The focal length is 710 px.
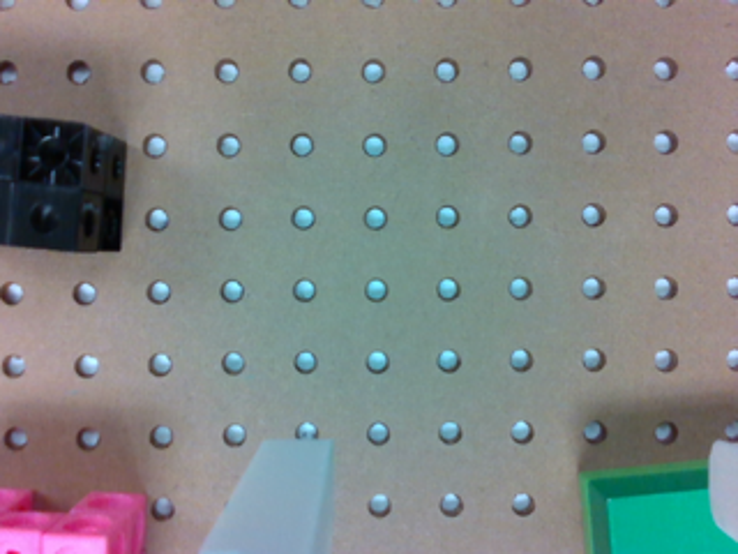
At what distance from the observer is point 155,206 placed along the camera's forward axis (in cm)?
24.7

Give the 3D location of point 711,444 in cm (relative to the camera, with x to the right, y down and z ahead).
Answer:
(12.0, 5.9, 25.1)

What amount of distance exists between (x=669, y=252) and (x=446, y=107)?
0.093 meters

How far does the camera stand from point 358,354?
24.9 centimetres

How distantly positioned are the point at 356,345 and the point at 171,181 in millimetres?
86

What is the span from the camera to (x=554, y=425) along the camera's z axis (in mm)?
250

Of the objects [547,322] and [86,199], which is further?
[547,322]

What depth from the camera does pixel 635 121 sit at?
24.8 centimetres

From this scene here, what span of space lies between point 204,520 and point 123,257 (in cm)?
9.6

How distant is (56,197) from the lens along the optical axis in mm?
210

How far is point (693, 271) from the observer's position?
0.249 meters

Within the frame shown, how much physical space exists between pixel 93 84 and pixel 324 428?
0.471 feet

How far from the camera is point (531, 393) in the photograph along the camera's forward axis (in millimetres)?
250

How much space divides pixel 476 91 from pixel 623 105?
51mm

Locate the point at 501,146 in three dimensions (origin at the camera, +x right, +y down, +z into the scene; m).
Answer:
(0.046, -0.045, 0.247)

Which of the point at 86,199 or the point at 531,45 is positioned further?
the point at 531,45

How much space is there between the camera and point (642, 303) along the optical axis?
9.81 inches

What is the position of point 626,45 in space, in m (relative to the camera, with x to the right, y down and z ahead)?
(0.088, -0.080, 0.247)

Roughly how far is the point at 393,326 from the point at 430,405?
31mm

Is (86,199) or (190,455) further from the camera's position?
(190,455)

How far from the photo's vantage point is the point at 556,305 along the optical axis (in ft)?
0.817
